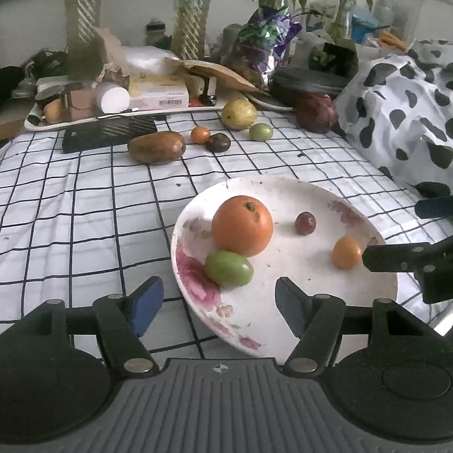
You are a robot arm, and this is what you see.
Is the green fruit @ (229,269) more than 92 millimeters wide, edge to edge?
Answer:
No.
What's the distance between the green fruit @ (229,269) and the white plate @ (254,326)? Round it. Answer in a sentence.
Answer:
Taking depth into account, the green fruit @ (229,269) and the white plate @ (254,326) are 0.05 meters apart.
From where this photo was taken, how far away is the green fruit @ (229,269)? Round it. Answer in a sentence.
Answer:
The distance between the lens and the green fruit @ (229,269) is 0.21 meters.
